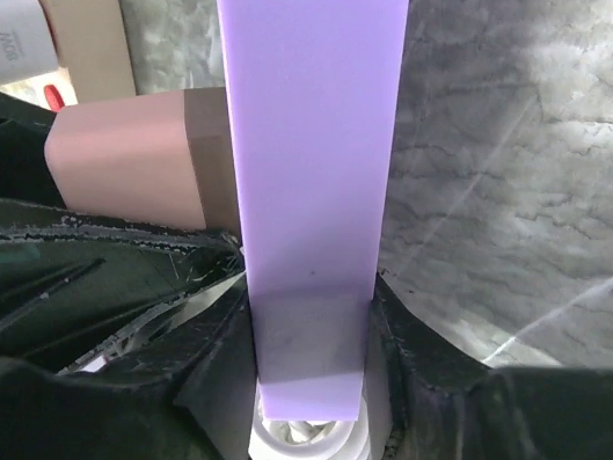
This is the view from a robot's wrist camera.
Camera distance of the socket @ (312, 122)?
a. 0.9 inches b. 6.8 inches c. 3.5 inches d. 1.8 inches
c
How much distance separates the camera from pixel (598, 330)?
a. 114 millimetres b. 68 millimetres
a
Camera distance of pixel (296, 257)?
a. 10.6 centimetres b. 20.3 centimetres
a
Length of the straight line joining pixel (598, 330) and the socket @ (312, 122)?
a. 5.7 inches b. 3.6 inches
b
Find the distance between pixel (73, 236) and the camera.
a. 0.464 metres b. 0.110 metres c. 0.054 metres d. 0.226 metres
b
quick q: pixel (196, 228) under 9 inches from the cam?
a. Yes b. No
a
